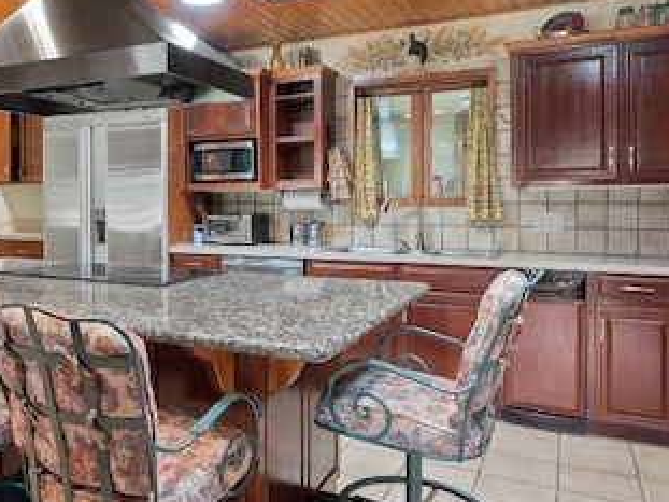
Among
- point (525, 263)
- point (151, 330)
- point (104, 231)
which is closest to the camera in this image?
point (151, 330)

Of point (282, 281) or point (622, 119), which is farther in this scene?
point (622, 119)

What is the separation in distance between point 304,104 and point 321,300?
2900 millimetres

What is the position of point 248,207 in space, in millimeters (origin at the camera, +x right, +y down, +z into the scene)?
(-697, -345, 5203)

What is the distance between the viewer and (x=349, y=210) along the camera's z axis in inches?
195

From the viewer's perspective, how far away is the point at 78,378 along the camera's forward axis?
1395 millimetres

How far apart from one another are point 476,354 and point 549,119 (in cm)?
256

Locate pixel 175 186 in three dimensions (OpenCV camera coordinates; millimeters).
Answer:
(-1195, -484, 4788)

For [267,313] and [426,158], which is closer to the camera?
[267,313]

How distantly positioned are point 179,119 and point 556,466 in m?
3.25

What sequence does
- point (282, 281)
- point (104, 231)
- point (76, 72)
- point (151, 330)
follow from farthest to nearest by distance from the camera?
point (104, 231), point (282, 281), point (76, 72), point (151, 330)

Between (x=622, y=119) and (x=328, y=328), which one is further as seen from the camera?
(x=622, y=119)

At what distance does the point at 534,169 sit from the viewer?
421cm

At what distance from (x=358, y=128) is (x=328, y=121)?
0.23m

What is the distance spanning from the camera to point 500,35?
4.61m

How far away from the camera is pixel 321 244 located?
4999 mm

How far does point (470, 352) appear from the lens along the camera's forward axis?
201 centimetres

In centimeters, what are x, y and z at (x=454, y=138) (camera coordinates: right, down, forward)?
(77, -76, 463)

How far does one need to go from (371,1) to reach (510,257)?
5.78 ft

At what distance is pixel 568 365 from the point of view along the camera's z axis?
3956mm

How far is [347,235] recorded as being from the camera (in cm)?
499

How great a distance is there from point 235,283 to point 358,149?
2283 mm

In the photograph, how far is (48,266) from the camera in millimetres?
3048
